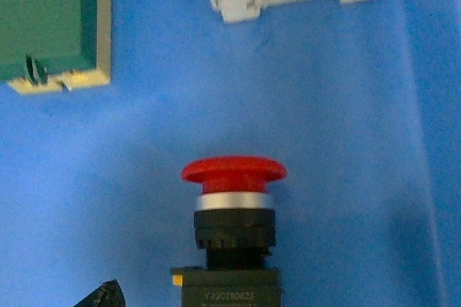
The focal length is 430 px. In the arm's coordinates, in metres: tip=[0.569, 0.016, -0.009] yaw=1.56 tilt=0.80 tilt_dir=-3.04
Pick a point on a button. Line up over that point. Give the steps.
Button: pixel (231, 287)
Where the gripper would land: (287, 293)
Error right in the image ~ -0.017 m
Error up in the image ~ 0.002 m
Image right, in the arm's axes = (cos(yaw), sin(yaw)) = (cos(1.56), sin(1.56)) = (0.011, 1.000)
Image up, in the arm's axes = (-sin(yaw), cos(yaw)) = (-1.000, 0.011)
Move = error right * image right + error up * image up = -0.017 * (0.011, 1.000) + 0.002 * (-1.000, 0.011) = (-0.002, -0.017) m
Target = tip + move = (0.569, 0.016) + (-0.002, -0.017) = (0.567, -0.001) m
Length of the move = sqrt((-0.002)**2 + (-0.017)**2) = 0.017 m
Lined up already (within 0.02 m)? 0.017 < 0.02, so yes
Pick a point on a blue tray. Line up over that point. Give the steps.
Blue tray: pixel (388, 202)
Where the gripper would land: (287, 293)
Error right in the image ~ 0.040 m
Error up in the image ~ 0.037 m
Image right, in the arm's axes = (cos(yaw), sin(yaw)) = (cos(1.56), sin(1.56)) = (0.011, 1.000)
Image up, in the arm's axes = (-sin(yaw), cos(yaw)) = (-1.000, 0.011)
Move = error right * image right + error up * image up = 0.040 * (0.011, 1.000) + 0.037 * (-1.000, 0.011) = (-0.037, 0.040) m
Target = tip + move = (0.569, 0.016) + (-0.037, 0.040) = (0.532, 0.056) m
Length of the move = sqrt((-0.037)**2 + 0.040**2) = 0.054 m
Lined up already (within 0.02 m)? 0.054 >= 0.02, so no
